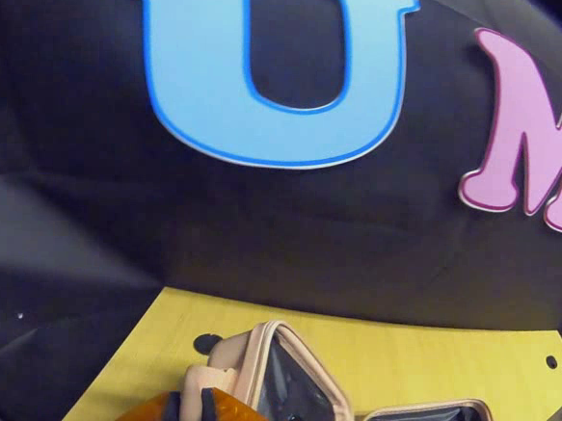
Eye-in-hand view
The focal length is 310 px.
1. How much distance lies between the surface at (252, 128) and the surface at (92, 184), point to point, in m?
0.252 meters
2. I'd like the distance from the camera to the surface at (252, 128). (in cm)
34.1 centimeters
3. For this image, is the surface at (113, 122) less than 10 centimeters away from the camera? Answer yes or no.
No
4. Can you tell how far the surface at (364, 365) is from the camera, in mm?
474 millimeters
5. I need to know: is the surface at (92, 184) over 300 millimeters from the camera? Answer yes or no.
Yes
